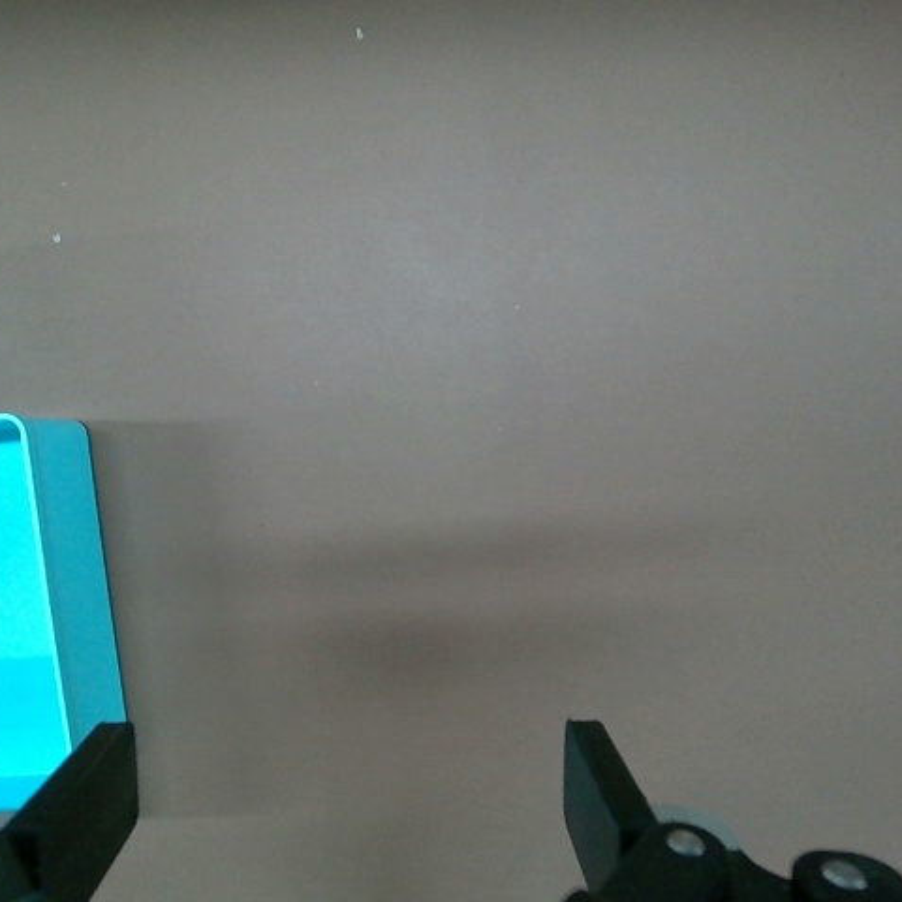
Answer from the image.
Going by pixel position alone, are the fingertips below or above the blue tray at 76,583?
below

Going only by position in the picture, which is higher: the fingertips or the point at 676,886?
the fingertips

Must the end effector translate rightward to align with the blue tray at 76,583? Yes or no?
no

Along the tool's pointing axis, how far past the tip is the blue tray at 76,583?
37.3 cm

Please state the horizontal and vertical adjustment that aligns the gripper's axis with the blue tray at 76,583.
left by 23.1 cm, then down by 6.4 cm

